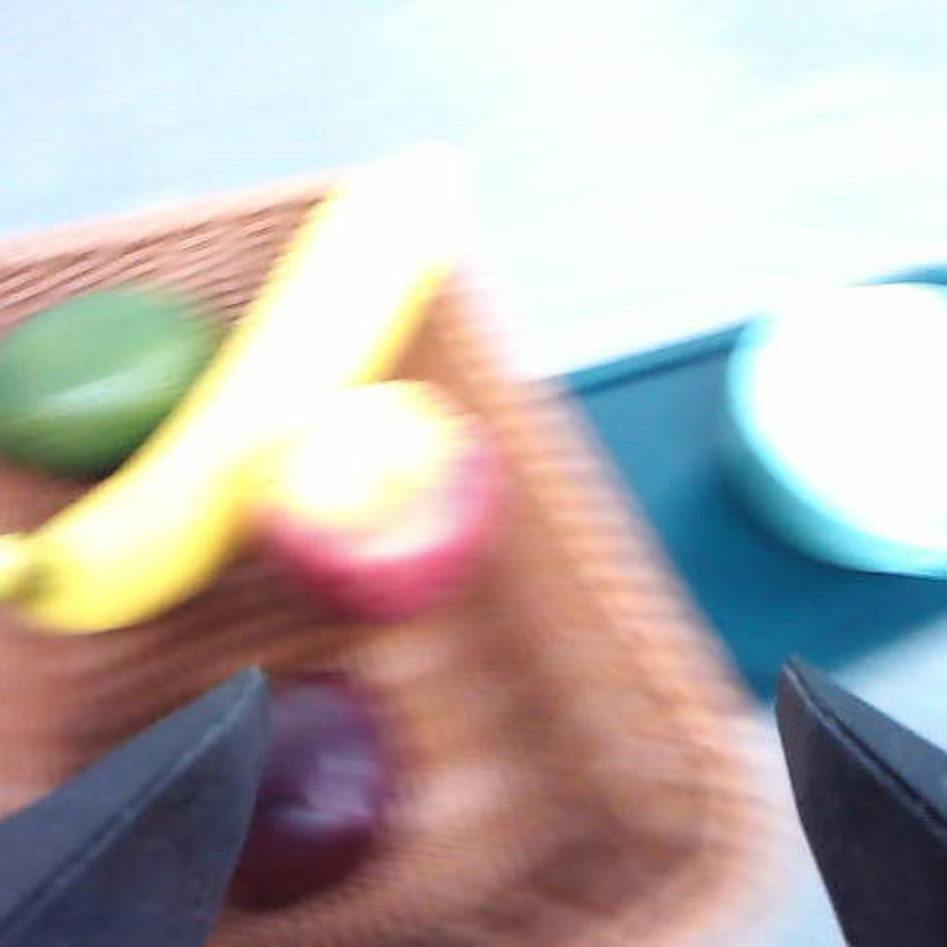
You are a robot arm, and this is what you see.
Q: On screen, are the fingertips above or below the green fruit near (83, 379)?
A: Below.
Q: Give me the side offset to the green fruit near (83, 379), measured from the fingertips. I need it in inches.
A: left by 5.6
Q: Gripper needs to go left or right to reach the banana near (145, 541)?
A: left
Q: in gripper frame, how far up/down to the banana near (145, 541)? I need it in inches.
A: down by 1.5
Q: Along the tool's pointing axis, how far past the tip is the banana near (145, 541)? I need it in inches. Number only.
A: 5.2
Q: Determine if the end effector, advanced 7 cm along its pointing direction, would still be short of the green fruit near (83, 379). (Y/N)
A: Y.
